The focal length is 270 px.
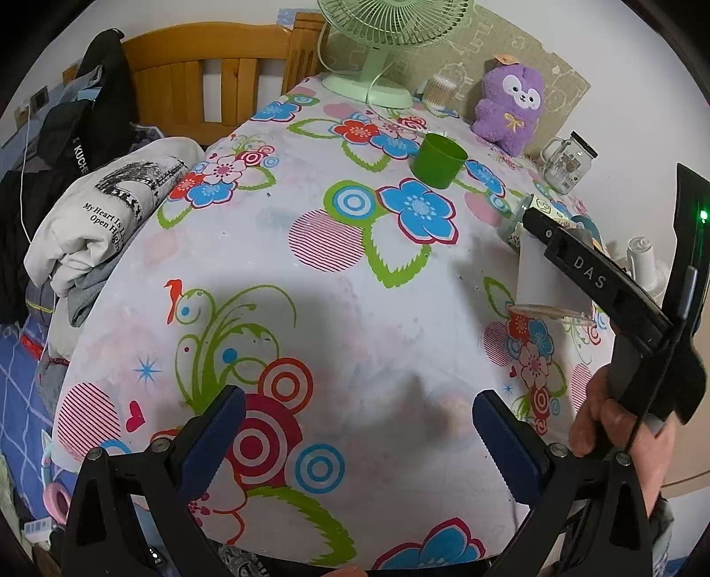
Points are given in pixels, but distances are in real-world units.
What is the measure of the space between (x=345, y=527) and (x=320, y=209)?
0.224 m

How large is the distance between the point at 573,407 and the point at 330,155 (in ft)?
1.159

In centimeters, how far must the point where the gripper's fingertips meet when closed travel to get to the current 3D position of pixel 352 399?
2.5

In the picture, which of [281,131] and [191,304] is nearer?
[191,304]

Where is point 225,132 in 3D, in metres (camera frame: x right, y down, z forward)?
(-0.349, -0.470, 0.546)

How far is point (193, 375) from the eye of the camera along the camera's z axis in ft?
0.427

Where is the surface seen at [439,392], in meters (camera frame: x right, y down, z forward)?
(0.053, 0.053, 0.165)

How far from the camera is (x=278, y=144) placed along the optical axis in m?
0.242

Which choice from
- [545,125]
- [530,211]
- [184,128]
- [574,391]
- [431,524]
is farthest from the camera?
[184,128]

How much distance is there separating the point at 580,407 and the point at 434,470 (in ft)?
0.359

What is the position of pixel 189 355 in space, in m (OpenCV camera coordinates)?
(-0.097, 0.026, 0.135)

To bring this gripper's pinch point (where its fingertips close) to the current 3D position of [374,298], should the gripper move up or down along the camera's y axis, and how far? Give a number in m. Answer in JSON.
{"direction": "up", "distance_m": 0.042}

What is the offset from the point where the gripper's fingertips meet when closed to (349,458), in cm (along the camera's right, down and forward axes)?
(-0.4, 4.6, 0.3)

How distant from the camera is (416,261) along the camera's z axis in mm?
210

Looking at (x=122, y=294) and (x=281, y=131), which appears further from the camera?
(x=281, y=131)

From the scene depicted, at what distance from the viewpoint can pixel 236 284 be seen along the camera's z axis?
16.2 centimetres

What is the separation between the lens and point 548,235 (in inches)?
5.76

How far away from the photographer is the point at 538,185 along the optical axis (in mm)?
404

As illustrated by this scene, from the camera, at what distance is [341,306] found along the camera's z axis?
175 millimetres

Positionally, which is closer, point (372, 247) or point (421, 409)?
point (421, 409)

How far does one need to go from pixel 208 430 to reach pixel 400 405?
0.111 m

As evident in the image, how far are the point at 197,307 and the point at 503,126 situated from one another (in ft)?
1.880

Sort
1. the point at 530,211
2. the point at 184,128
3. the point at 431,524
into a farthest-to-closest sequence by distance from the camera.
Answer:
the point at 184,128 > the point at 530,211 > the point at 431,524

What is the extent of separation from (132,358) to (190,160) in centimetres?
45.2

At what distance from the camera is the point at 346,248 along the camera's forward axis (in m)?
0.198

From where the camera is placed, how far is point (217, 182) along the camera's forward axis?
198mm

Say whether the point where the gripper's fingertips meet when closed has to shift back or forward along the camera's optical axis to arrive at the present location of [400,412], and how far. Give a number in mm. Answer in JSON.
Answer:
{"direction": "forward", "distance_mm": 22}
